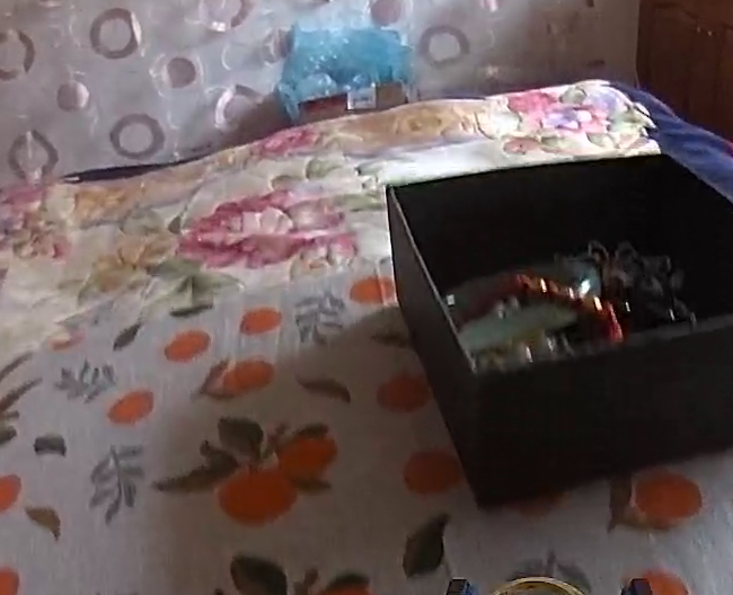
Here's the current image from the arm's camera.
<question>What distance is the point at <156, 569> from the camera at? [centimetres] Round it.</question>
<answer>It's about 20 cm away.</answer>
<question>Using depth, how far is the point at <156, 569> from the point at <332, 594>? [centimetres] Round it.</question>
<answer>Somewhere around 6 cm.</answer>
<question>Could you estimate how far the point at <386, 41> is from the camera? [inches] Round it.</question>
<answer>Maybe 77 in.</answer>
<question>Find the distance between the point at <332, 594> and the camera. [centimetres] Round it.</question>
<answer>Somewhere near 19 cm.</answer>
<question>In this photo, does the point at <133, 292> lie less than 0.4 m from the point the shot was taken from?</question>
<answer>No</answer>
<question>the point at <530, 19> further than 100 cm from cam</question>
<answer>Yes</answer>
